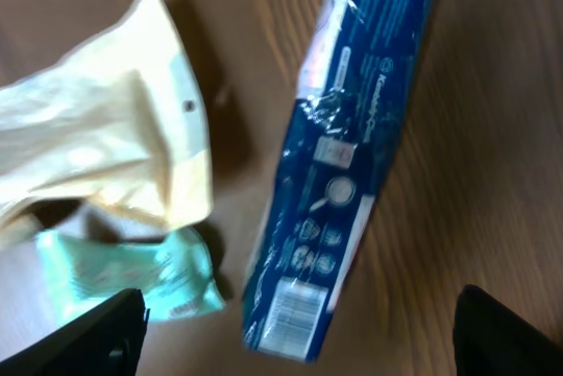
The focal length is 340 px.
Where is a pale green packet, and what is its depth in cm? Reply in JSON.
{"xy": [93, 269], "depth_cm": 24.2}
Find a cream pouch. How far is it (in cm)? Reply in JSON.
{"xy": [89, 134], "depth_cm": 22.8}
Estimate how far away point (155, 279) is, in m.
0.239
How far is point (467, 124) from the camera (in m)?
0.273
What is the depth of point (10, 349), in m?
0.282
